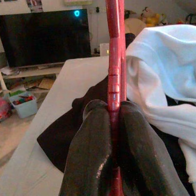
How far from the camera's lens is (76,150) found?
0.061m

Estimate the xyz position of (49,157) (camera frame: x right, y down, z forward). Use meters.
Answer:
(-0.066, 0.082, 0.228)

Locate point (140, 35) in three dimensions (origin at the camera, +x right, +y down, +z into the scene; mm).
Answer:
(63, -93, 244)

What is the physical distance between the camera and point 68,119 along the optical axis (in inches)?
10.74

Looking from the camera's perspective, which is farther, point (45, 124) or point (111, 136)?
point (45, 124)

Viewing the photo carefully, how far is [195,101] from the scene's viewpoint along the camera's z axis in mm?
214

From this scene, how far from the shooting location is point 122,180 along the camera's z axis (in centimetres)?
7.2

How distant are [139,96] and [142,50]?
67 millimetres

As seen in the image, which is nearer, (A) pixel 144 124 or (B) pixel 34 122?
(A) pixel 144 124

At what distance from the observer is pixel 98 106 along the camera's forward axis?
0.264 ft

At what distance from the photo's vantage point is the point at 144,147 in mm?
59

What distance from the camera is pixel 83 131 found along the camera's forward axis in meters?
0.066

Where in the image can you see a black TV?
(42, 36)

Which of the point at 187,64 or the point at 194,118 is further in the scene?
the point at 187,64

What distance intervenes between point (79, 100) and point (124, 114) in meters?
0.249

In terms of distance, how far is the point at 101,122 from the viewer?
6.8 centimetres

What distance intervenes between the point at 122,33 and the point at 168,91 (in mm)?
172

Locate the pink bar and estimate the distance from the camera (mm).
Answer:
[114,61], 88 mm

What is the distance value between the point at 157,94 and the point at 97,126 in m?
0.167
